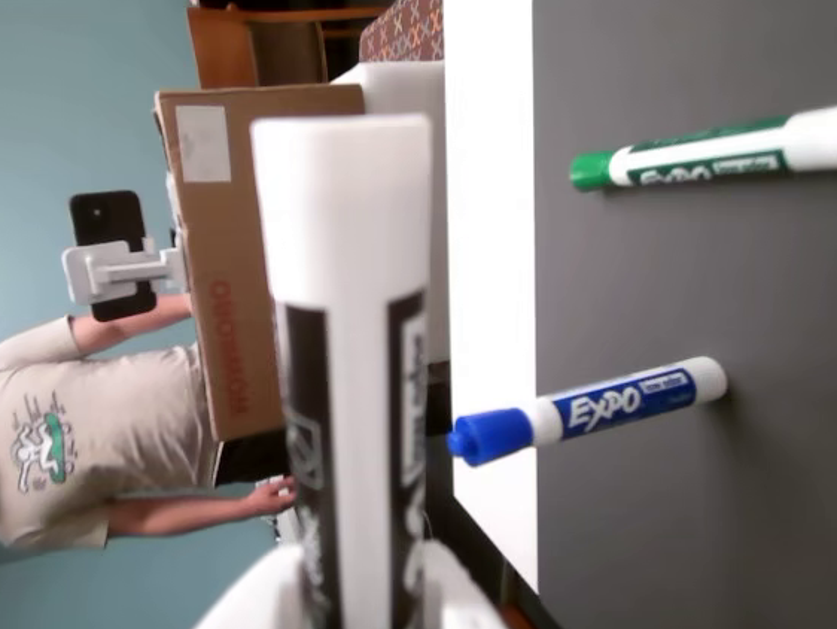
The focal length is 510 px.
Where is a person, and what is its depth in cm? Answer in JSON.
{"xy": [61, 437], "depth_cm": 99.7}
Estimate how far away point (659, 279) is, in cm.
23.1
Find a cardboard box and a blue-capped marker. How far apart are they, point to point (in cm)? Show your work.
Cardboard box: pixel (218, 249), depth ~ 58.7 cm
Blue-capped marker: pixel (590, 412), depth ~ 18.6 cm
Gap in the image plane ~ 27.1 cm
Depth gap = 58.7 - 18.6 = 40.1 cm
Total distance = sqrt(gap in the image plane**2 + depth gap**2) = sqrt(27.1**2 + 40.1**2) = 48.4 cm
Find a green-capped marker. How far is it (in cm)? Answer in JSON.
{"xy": [708, 155], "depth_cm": 18.5}
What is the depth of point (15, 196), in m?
2.41
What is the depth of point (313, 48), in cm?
184.3
